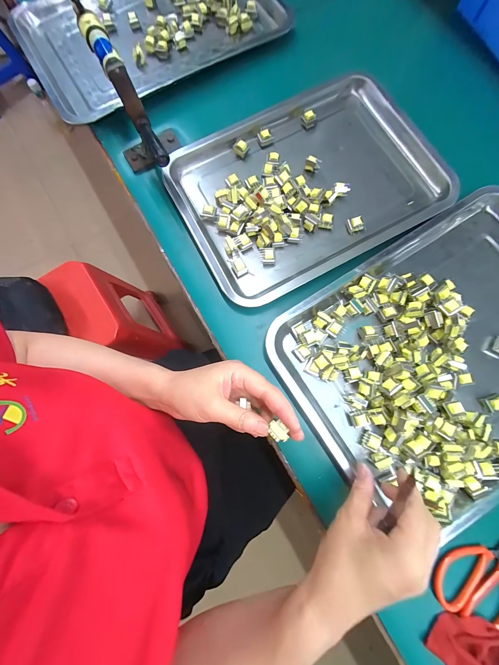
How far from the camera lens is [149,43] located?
1.306 ft

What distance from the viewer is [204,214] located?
1.155ft

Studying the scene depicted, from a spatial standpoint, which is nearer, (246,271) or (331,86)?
(246,271)

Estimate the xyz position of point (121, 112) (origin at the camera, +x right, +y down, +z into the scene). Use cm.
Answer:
(-19.0, -32.7, 38.3)

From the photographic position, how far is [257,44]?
39.3 cm

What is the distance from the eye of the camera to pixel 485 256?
0.34 meters

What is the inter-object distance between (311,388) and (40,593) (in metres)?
0.27

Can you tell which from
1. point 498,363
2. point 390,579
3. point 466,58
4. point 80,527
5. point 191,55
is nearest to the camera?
point 80,527

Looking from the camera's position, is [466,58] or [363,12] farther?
[466,58]

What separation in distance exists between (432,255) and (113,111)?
490 millimetres

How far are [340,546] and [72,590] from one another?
0.19 m

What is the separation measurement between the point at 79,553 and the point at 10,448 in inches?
3.06

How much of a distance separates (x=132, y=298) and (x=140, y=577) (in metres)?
1.03

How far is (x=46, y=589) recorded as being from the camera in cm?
13.5

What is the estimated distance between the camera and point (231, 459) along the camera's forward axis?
40.0 cm

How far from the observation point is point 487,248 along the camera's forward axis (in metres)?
0.34

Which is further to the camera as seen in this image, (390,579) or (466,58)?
(466,58)

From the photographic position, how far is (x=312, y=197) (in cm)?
34.3

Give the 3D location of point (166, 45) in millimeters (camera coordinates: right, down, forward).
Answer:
(-129, -449, 403)

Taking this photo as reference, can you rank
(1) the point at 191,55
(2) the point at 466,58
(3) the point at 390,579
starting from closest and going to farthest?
(3) the point at 390,579
(1) the point at 191,55
(2) the point at 466,58

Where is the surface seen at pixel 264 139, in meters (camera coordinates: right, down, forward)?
(0.021, -0.278, 0.371)

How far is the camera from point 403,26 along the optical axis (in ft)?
1.51

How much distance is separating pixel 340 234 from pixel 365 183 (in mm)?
90
